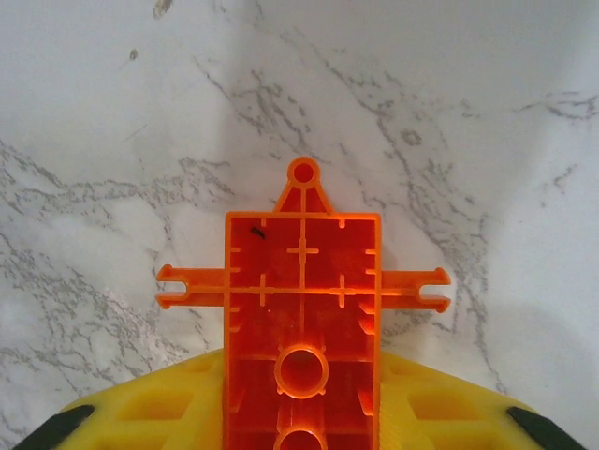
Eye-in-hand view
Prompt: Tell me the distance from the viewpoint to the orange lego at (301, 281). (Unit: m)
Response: 0.072 meters

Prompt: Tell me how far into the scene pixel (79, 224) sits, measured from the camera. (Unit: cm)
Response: 10.1 centimeters

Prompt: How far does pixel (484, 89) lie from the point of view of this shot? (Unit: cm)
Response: 10.0 centimeters

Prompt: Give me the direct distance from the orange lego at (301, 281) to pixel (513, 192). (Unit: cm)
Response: 6.6 centimeters

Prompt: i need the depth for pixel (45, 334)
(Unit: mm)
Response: 100 millimeters

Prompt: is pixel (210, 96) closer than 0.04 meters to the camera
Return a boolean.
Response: false

